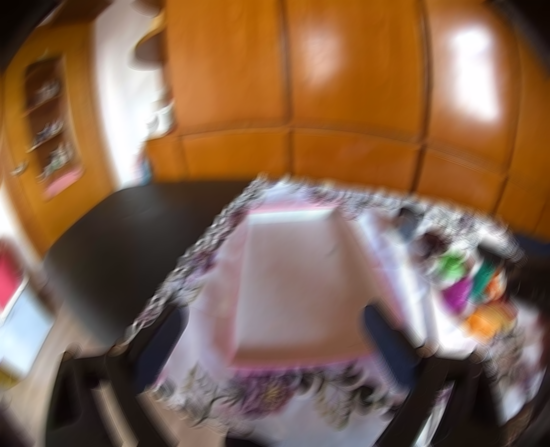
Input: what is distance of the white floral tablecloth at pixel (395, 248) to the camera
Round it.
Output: about 0.34 metres
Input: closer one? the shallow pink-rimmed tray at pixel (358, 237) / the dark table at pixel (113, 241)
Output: the shallow pink-rimmed tray
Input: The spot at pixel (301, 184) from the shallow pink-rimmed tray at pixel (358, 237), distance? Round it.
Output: about 0.27 metres
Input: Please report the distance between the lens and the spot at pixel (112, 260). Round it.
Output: about 0.37 metres
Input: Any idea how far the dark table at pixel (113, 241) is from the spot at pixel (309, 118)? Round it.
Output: about 0.60 metres
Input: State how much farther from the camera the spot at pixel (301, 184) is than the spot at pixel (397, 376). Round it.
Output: about 0.48 metres
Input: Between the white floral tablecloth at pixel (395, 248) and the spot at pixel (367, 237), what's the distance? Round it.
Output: about 0.06 metres
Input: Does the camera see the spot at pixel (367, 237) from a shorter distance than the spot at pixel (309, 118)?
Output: yep
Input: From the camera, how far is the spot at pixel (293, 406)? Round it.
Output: about 0.17 metres
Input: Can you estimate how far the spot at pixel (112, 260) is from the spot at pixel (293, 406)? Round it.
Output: about 0.44 metres
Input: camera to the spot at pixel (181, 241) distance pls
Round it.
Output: about 0.40 metres
